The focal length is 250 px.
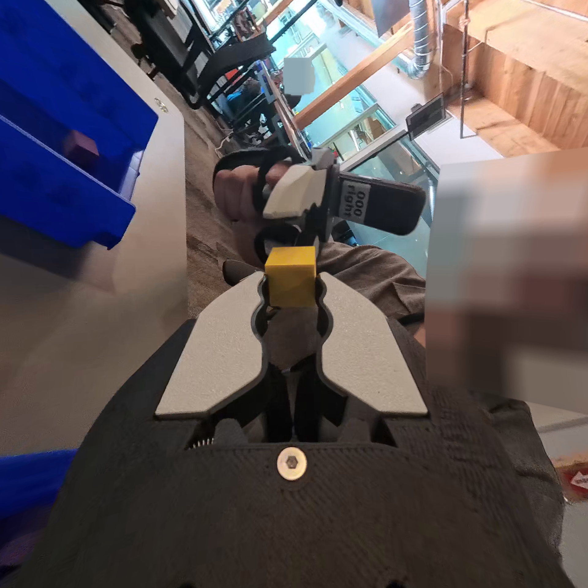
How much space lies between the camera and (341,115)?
4.380 m

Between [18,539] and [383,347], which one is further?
[18,539]

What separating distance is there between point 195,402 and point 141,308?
29.4cm

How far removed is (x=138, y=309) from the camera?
30.3 cm

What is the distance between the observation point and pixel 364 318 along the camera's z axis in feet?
0.307

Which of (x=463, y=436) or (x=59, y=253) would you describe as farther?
(x=59, y=253)

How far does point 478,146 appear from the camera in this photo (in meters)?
3.368

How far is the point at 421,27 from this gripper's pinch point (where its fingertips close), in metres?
4.512

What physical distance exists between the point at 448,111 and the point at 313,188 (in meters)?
5.038

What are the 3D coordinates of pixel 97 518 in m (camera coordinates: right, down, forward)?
(-0.034, 0.039, 0.043)

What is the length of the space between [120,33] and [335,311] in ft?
11.042

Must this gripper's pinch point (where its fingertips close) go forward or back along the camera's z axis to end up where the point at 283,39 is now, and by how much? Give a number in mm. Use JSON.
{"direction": "forward", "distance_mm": 4462}

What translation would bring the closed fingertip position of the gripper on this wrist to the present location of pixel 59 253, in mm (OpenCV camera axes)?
(-242, -32, 111)

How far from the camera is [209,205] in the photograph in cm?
212.5

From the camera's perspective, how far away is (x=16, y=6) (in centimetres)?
25.0

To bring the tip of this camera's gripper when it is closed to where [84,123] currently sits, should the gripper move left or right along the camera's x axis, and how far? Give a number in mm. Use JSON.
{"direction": "left", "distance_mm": 281}

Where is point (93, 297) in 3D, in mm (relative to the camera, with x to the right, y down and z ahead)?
(-215, 3, 265)

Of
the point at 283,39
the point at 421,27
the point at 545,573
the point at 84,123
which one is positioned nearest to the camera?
the point at 545,573

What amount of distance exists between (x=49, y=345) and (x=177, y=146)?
1.754ft

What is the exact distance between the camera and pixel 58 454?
0.389 ft

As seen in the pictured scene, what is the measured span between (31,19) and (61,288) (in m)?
0.286

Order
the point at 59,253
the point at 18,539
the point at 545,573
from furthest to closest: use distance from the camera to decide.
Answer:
1. the point at 59,253
2. the point at 18,539
3. the point at 545,573

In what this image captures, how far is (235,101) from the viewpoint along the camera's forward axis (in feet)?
12.760

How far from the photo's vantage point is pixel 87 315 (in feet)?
0.823

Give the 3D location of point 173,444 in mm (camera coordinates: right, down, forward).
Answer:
(-27, 34, 56)

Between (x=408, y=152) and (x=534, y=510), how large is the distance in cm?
487.6

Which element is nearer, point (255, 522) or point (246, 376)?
point (255, 522)
